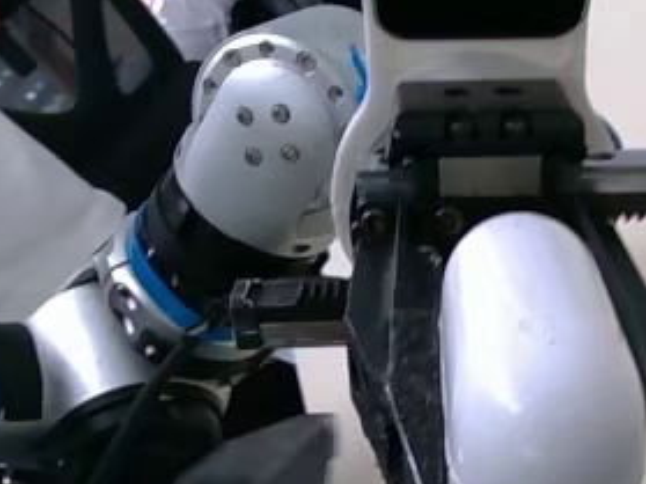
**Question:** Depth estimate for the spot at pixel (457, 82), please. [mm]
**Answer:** 186 mm

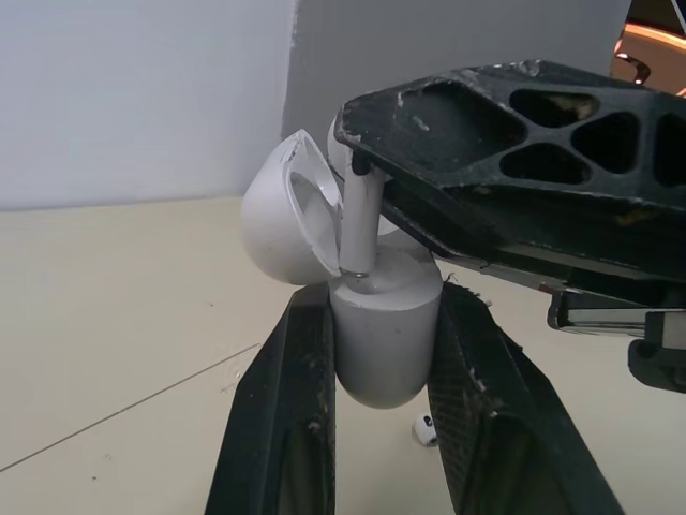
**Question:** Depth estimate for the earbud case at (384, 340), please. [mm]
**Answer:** 73 mm

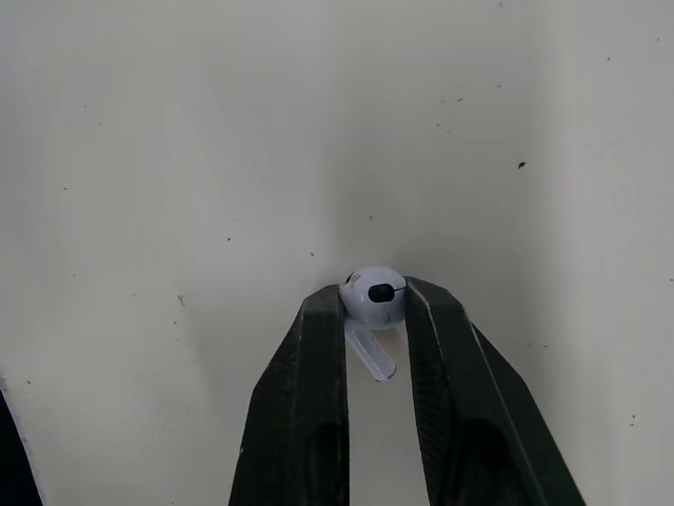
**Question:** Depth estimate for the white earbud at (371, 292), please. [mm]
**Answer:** 91 mm

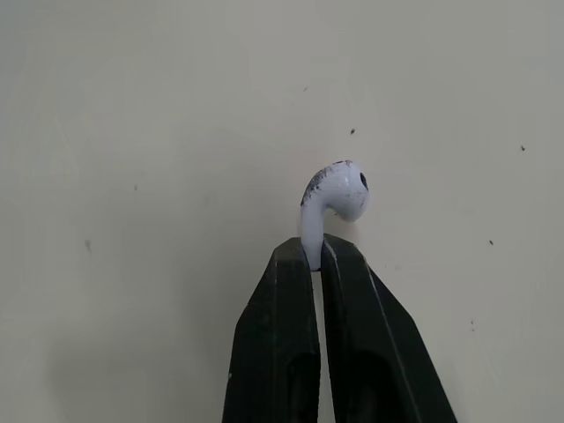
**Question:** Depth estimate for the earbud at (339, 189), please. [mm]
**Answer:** 85 mm

